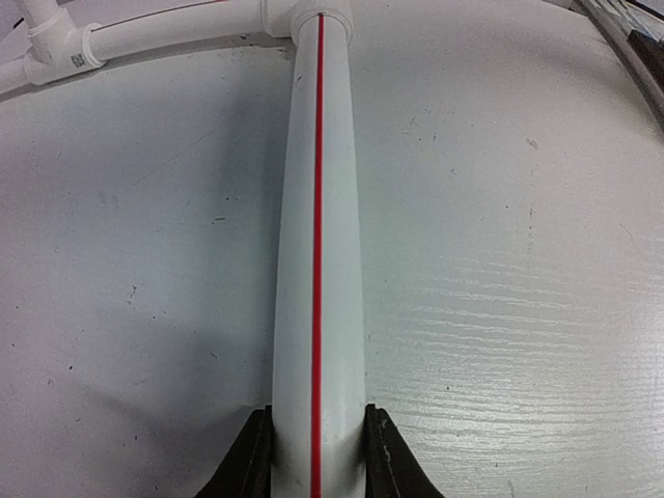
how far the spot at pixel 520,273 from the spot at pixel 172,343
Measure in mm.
130 millimeters.

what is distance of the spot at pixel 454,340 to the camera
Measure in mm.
110 millimeters.

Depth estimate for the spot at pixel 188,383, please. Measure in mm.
106 millimeters.

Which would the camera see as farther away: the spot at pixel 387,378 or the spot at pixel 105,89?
The spot at pixel 105,89.

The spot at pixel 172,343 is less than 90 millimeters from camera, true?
No.

